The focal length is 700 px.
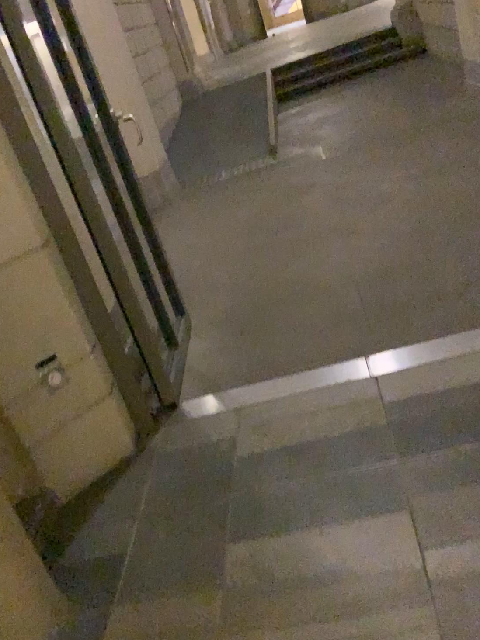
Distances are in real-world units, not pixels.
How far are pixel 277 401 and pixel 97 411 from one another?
2.13 ft

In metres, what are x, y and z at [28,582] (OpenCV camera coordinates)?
(-0.54, 0.67, 1.74)

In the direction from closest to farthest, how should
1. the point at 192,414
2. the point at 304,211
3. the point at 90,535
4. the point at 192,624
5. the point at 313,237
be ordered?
the point at 192,624, the point at 90,535, the point at 192,414, the point at 313,237, the point at 304,211

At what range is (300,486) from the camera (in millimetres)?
2039

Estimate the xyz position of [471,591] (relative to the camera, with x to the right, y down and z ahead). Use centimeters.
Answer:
(51, 60, 154)

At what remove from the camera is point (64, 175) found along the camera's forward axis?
238 cm

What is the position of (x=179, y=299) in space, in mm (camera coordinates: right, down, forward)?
(-319, -104, 3651)

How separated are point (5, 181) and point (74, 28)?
1.16 meters

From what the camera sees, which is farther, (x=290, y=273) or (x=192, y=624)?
(x=290, y=273)

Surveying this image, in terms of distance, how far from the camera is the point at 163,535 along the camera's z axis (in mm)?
2013

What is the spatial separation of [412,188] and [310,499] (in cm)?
287

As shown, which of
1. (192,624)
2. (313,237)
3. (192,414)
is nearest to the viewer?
(192,624)

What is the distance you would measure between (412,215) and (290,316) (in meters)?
1.18

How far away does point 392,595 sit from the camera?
1.59m

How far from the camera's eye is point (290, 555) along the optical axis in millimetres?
1796

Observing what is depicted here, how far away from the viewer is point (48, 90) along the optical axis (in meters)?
2.35

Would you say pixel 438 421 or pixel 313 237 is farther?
pixel 313 237

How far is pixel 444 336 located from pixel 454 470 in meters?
0.81

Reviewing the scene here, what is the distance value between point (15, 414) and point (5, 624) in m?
0.69

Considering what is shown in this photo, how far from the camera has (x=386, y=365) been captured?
99.5 inches

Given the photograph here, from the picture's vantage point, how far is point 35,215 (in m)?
2.22

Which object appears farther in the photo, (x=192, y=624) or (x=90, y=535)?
(x=90, y=535)

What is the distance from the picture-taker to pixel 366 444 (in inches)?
84.2
